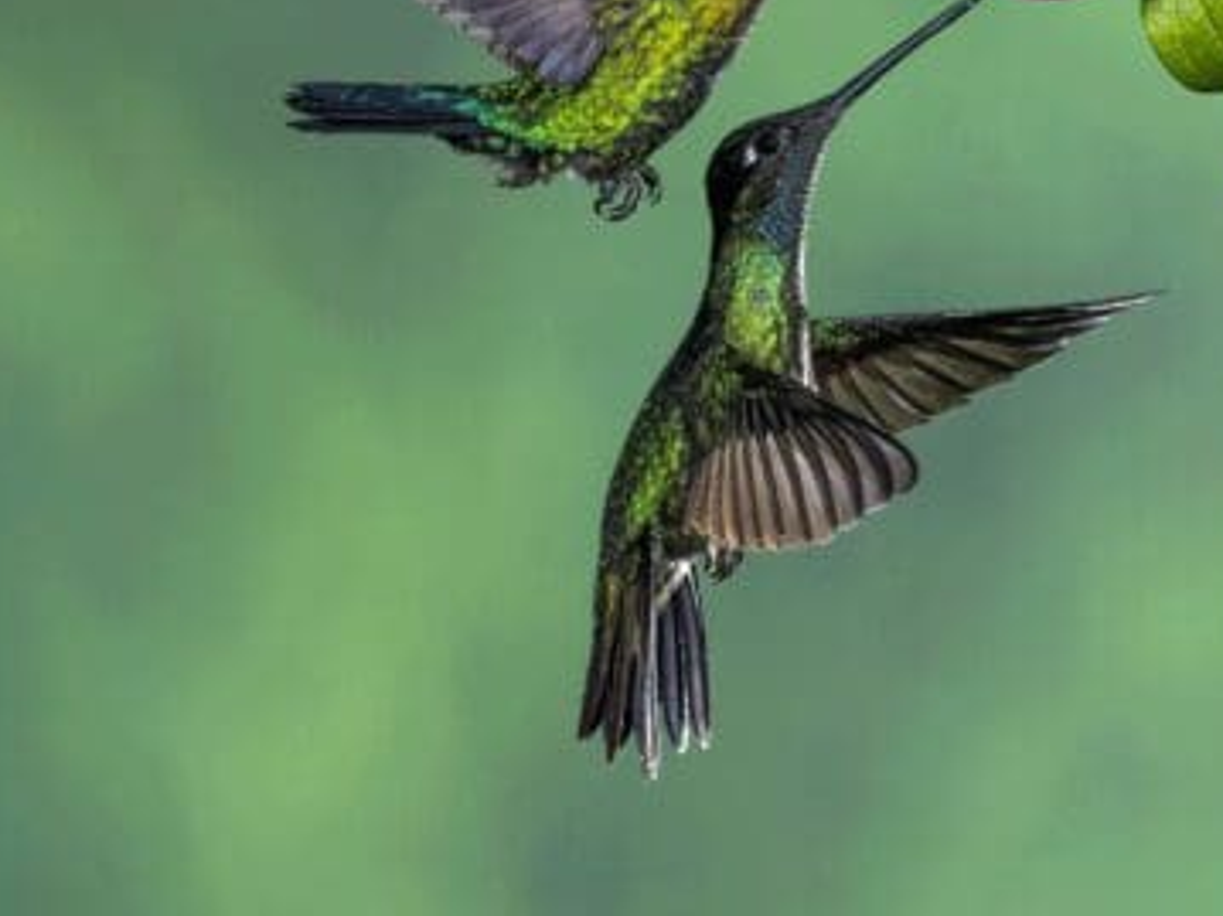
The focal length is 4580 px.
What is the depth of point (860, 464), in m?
0.589
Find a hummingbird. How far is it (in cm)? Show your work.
Position in the image: (768, 423)
Edges: (604, 744), (972, 1)
Size in pixels = √((972 − 604)² + (744 − 1)²) = 829 px
Real size ≈ 11.4 cm
Depth = focal length × real size ÷ size in pixels = 4580 × 11.4 ÷ 829 = 63.0 cm
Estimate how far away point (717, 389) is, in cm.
62.8
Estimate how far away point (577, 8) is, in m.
0.650
